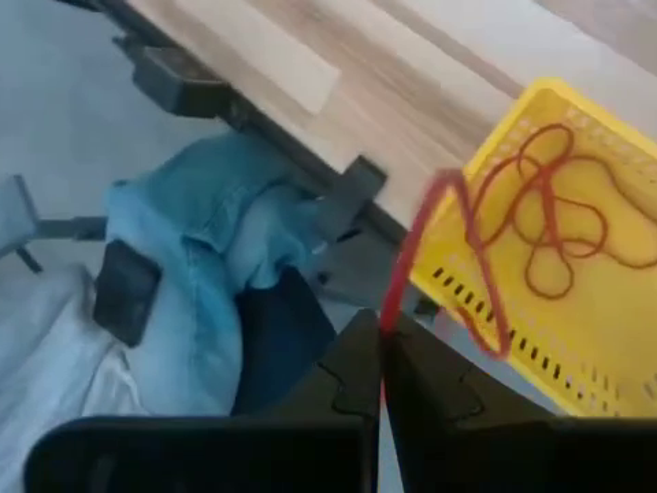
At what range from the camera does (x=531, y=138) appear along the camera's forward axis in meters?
0.235

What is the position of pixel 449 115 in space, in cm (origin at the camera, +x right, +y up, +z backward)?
(7.2, 7.7, -26.2)

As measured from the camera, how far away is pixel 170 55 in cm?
31.2

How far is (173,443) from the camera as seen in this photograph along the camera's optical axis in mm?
36

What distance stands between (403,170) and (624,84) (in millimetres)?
124

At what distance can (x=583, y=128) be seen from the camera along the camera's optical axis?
0.727 feet

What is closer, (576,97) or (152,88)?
(576,97)

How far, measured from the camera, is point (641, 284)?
230mm

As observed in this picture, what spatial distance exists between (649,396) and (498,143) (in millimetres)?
159

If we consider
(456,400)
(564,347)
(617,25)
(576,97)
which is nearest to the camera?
(456,400)

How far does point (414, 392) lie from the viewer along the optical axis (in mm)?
75

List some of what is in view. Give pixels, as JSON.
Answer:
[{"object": "red rubber band", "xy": [478, 254]}]

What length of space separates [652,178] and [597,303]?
71 millimetres

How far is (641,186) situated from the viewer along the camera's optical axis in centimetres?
22.2

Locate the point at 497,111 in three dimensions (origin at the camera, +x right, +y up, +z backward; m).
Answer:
(0.096, 0.076, -0.249)

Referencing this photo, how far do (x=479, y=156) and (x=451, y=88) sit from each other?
0.250 feet

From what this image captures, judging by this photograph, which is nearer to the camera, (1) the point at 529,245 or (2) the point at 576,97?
(2) the point at 576,97

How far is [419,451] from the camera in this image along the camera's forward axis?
0.238 ft
